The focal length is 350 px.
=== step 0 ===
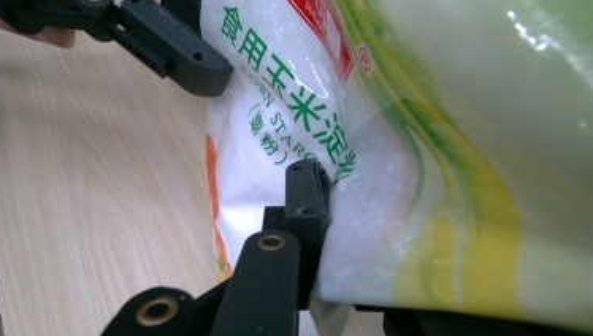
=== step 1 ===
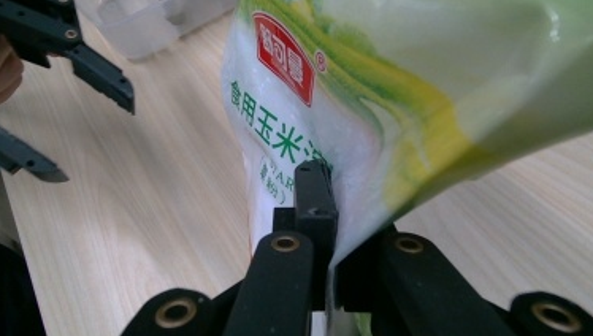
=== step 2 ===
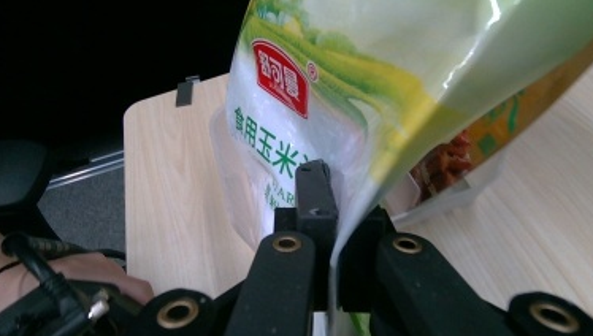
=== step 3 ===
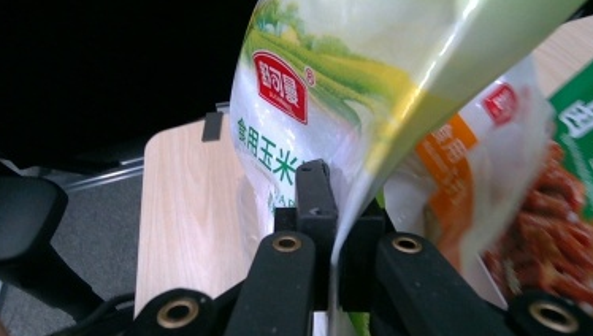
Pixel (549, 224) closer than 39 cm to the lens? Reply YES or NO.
YES
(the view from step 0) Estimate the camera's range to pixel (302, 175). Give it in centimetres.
about 9.3 cm
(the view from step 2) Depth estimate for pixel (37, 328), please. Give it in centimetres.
about 14.7 cm
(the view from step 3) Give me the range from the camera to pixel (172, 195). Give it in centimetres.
about 37.0 cm
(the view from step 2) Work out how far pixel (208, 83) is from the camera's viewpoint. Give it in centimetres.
about 47.8 cm
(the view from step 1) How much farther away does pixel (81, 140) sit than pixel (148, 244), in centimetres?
about 5.4 cm
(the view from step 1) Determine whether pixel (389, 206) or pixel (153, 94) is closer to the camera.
pixel (389, 206)
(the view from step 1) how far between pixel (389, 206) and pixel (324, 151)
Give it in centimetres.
about 3.6 cm
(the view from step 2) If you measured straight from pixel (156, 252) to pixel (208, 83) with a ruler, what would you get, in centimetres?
about 24.4 cm
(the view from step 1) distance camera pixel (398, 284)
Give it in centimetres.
about 6.1 cm
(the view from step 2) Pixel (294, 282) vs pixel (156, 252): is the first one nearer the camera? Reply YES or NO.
YES
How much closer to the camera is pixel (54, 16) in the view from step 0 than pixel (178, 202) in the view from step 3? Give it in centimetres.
25.7 cm
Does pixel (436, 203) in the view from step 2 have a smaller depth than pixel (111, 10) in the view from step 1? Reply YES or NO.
YES
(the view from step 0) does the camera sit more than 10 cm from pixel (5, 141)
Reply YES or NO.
YES
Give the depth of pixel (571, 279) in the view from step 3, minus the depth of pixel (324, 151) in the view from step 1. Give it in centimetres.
8.4 cm
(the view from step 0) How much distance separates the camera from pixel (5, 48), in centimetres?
about 31.0 cm
